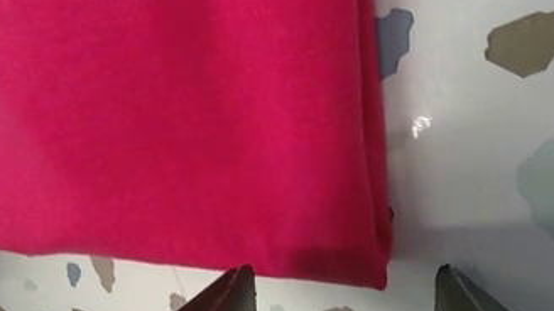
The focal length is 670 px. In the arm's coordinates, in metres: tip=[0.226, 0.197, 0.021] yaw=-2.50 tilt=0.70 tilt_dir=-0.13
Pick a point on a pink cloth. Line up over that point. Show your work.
Pink cloth: pixel (85, 5)
Where the gripper would land: (348, 283)
Error right in the picture ≈ -0.057 m
Error up in the picture ≈ 0.059 m
Picture right, in the arm's axes = (cos(yaw), sin(yaw)) = (cos(-2.50), sin(-2.50)) = (-0.801, -0.598)
Picture up, in the arm's axes = (-sin(yaw), cos(yaw)) = (0.598, -0.801)
Move = error right × picture right + error up × picture up = -0.057 × (-0.801, -0.598) + 0.059 × (0.598, -0.801) = (0.081, -0.013) m
New position = tip + move = (0.226, 0.197) + (0.081, -0.013) = (0.307, 0.184) m
Length of the move = √(0.081² + (-0.013)²) = 0.082 m
Lined up to begin with (within 0.02 m)? 0.082 ≥ 0.02, so no
